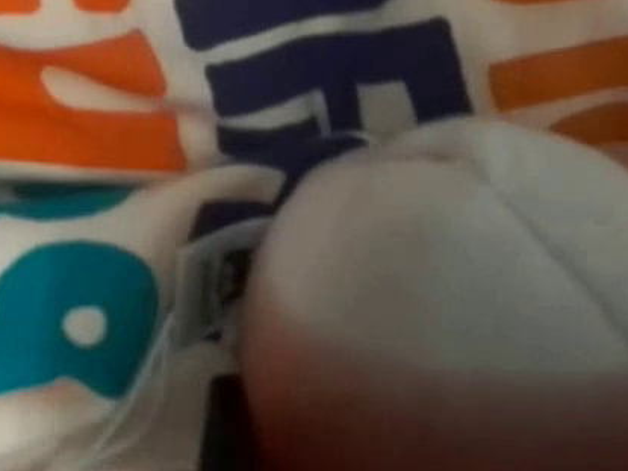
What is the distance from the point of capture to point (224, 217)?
0.697ft

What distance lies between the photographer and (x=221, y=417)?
0.145 metres

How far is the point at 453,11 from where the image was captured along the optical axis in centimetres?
20.9

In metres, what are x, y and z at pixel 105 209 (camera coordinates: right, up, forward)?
(-0.039, 0.005, 0.206)

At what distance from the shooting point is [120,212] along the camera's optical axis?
20.5cm

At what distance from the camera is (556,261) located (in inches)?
5.55

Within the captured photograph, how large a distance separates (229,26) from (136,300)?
2.12 inches

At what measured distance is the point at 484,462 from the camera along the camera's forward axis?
135 mm

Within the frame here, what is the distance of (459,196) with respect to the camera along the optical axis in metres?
0.145

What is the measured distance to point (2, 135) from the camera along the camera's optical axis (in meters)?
0.207

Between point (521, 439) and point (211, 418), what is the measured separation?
4.0 centimetres

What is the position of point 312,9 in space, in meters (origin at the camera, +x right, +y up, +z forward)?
(0.000, 0.042, 0.210)

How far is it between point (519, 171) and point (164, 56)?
85 millimetres

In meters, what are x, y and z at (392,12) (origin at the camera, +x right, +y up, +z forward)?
(0.015, 0.042, 0.213)

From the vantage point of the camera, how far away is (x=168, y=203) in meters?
0.208

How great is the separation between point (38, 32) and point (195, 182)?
3.9 centimetres
